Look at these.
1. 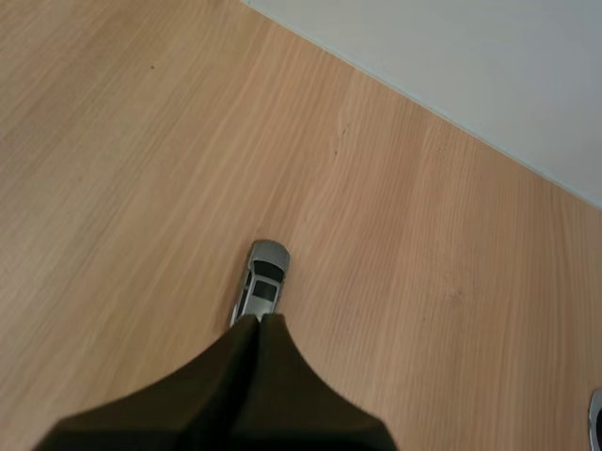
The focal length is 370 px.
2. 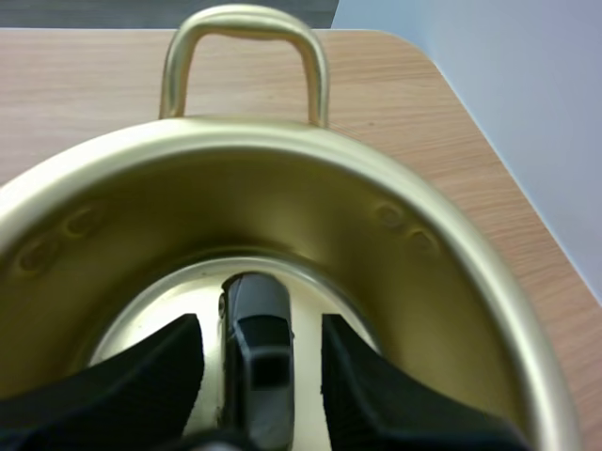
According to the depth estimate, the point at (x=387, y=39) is twenty-nine centimetres from the camera.
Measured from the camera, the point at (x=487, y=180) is twenty-four centimetres away.
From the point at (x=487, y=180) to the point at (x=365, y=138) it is nine centimetres.
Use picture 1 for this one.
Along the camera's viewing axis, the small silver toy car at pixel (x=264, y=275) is twenty-two centimetres out.
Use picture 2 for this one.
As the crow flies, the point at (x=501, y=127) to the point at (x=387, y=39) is eleven centimetres.
